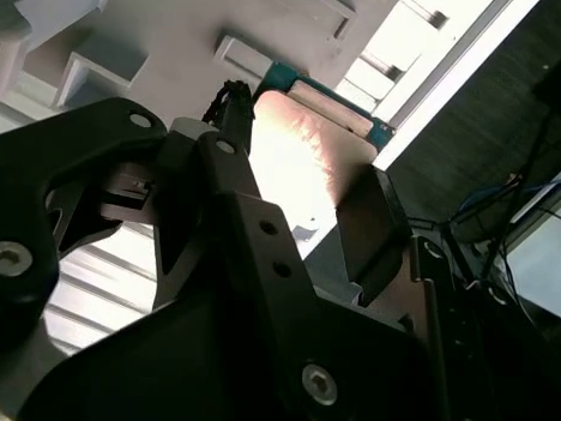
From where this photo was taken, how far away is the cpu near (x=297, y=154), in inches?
I'd estimate 6.1 inches.

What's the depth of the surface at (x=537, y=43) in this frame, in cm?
Estimated at 110.3 centimeters.

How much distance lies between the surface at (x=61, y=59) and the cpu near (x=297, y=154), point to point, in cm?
Around 20.1 centimeters, point to point.

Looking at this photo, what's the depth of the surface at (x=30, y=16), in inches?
Approximately 6.5 inches.

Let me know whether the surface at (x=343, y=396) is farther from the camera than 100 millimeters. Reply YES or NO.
NO

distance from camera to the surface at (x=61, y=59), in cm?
28.0 centimeters from the camera.

